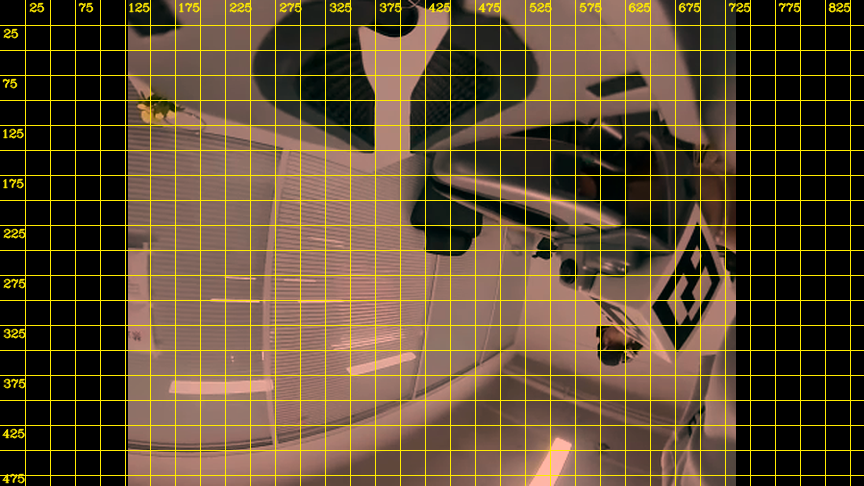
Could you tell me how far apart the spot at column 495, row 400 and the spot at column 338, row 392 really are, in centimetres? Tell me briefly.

Roughly 268 cm in a straight line.

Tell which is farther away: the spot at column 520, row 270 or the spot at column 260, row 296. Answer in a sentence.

It's the spot at column 520, row 270.

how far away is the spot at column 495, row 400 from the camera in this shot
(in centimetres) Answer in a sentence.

I'd say 261 cm.

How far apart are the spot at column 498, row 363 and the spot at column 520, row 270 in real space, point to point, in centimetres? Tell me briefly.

122 cm

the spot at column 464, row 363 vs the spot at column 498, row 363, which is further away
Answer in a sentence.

The spot at column 498, row 363, it's more distant.

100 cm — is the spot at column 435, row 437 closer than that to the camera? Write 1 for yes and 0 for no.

0

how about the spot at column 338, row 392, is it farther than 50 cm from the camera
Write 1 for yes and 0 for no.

1

